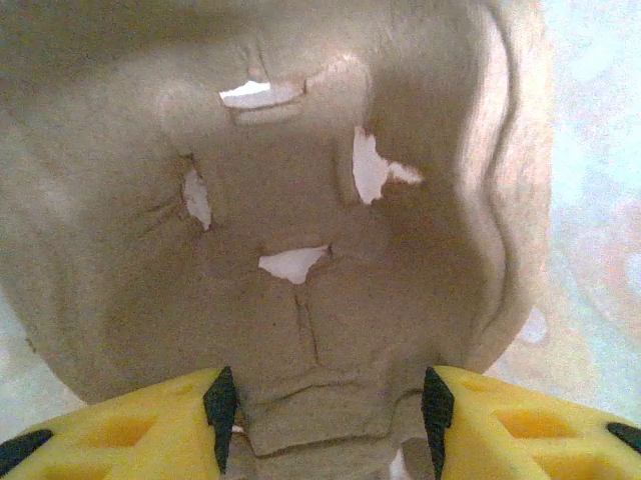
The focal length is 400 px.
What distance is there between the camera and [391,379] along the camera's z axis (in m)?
0.103

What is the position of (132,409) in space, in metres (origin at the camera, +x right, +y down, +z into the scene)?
(-0.034, 0.031, 0.071)

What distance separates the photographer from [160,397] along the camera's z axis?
7.5cm

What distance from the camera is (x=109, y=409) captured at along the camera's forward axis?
71 mm

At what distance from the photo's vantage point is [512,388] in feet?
0.249

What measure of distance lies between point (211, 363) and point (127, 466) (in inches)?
1.85

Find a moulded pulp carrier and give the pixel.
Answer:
(300, 200)

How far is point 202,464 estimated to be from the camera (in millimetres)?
72

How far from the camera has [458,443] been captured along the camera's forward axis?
0.071 meters

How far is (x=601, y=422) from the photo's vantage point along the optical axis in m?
0.063

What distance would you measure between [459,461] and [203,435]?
1.85 inches

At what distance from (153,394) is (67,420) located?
0.014m

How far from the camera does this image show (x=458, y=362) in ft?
0.324

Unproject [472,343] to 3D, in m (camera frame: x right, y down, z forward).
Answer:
(0.038, 0.026, 0.098)
